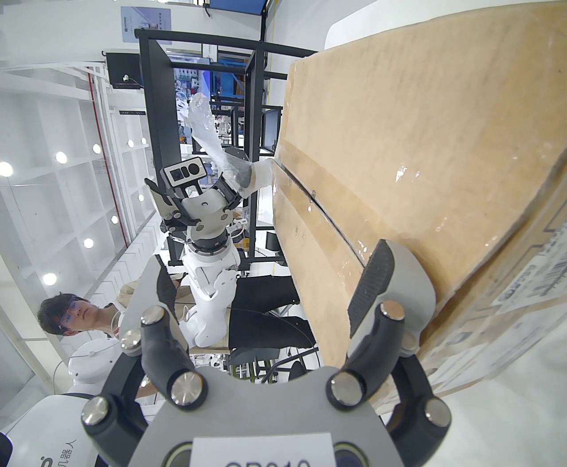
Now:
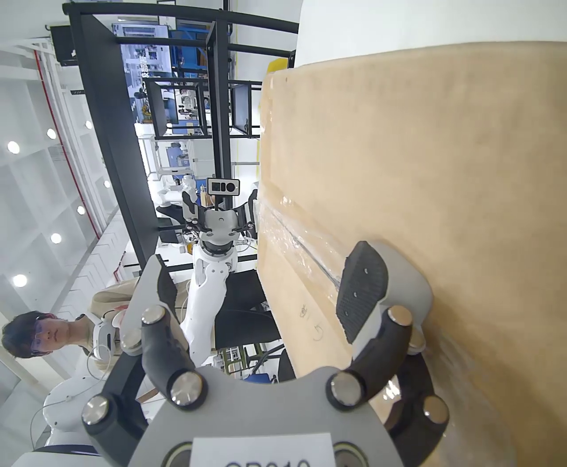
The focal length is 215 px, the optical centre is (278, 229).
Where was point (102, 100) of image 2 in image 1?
[157, 111]
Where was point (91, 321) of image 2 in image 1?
[117, 310]
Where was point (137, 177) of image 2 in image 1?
hidden
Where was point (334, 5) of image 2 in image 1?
[350, 35]
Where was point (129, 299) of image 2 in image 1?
hidden
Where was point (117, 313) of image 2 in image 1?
hidden
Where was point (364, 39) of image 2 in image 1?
hidden
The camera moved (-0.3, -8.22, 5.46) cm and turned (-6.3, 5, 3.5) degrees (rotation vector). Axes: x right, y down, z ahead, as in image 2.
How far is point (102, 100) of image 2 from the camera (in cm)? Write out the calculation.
Same point in image 1: (157, 111)
Lens distortion: too large to triangulate
Depth ≈ 52.5 cm
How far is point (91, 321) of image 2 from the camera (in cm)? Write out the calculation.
Same point in image 1: (117, 310)
Lens distortion: too large to triangulate
Depth ≈ 88.9 cm
